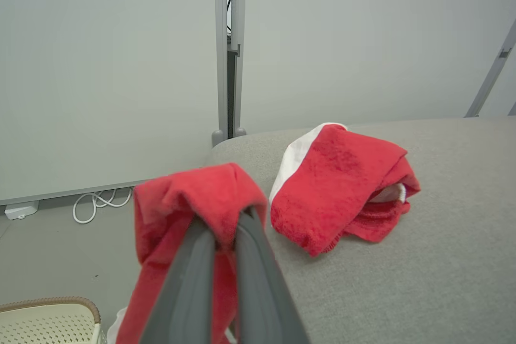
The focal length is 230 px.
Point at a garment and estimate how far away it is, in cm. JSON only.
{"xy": [345, 183], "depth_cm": 22.7}
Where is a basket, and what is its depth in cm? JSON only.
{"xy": [56, 320], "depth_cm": 42.6}
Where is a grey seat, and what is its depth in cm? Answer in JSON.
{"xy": [434, 285], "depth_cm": 21.6}
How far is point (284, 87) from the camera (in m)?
0.751
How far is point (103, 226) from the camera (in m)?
0.762
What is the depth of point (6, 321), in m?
0.403
